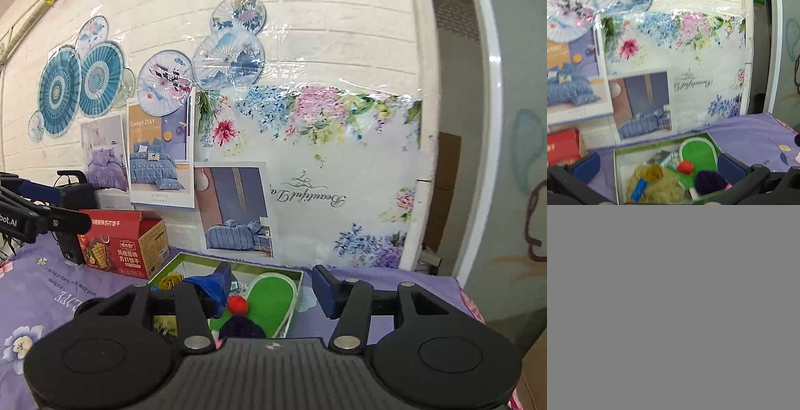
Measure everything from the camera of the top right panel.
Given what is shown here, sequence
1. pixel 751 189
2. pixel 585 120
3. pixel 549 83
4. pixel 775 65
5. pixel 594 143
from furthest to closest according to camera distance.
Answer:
pixel 775 65
pixel 594 143
pixel 585 120
pixel 549 83
pixel 751 189

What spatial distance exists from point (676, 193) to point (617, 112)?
0.294m

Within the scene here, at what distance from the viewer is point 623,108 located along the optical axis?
1.707ft

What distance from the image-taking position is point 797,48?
740 mm

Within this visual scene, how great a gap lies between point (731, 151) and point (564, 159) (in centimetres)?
48.8

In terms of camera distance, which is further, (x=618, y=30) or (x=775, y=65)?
(x=775, y=65)

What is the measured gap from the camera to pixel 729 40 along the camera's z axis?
55.7 cm

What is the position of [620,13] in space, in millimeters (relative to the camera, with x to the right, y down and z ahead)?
(-136, -237, 423)

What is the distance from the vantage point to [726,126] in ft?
2.136

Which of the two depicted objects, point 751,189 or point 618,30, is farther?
point 618,30

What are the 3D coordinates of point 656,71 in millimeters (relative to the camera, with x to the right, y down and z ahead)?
(-45, -83, 475)

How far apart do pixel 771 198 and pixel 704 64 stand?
0.526 metres

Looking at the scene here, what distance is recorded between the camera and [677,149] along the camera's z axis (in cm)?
52.9

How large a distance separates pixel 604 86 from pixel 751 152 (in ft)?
1.622

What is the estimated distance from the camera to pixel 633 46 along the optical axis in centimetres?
46.4

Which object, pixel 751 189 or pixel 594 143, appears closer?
pixel 751 189

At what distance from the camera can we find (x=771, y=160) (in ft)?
1.627

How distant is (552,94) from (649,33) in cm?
31.8

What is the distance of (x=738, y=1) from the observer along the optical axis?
541mm

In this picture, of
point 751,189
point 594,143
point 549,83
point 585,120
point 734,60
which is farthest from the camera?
point 734,60

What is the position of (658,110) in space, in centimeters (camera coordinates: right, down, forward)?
(-4.7, 2.3, 55.2)

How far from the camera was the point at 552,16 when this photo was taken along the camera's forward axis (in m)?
0.350
